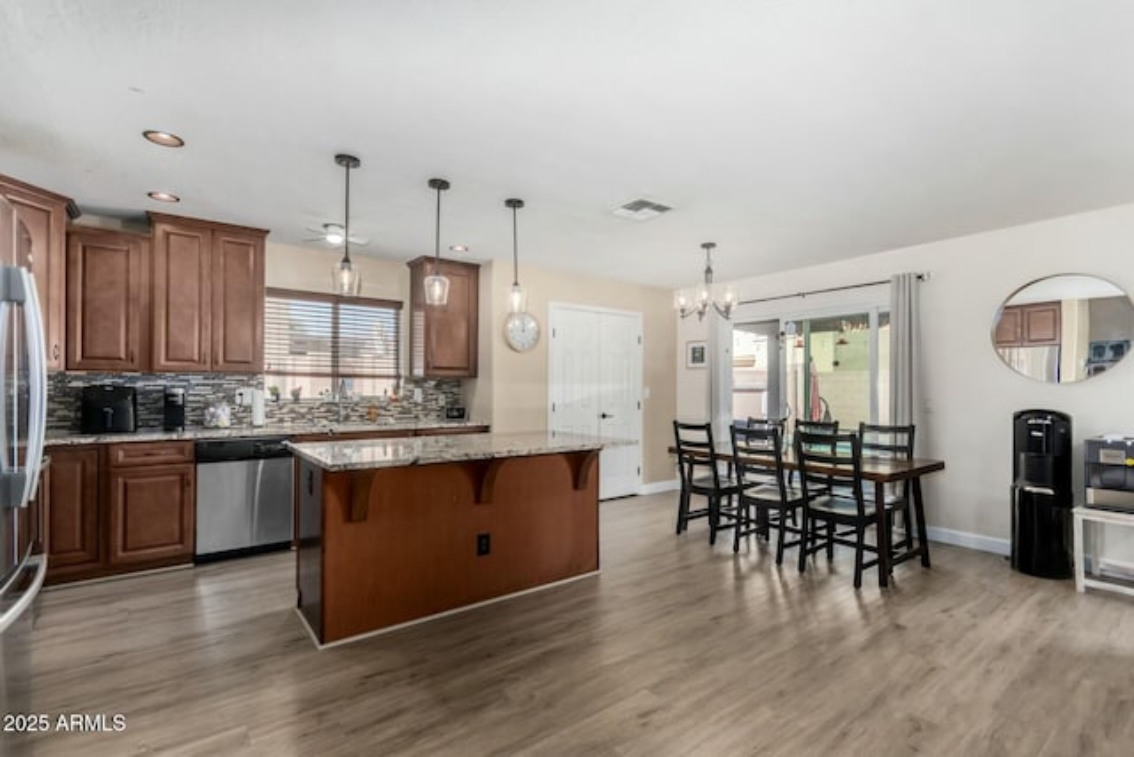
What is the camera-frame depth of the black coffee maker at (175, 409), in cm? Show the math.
Edges: (174, 387), (174, 431)
True size across the line of sight ≈ 33.1 cm
Size in pixels = 431 - 387 = 44 px
Focal length ≈ 540 px
Distance from the camera = focal length · true size / size in pixels = 540 · 33.1 / 44 = 406.2 cm
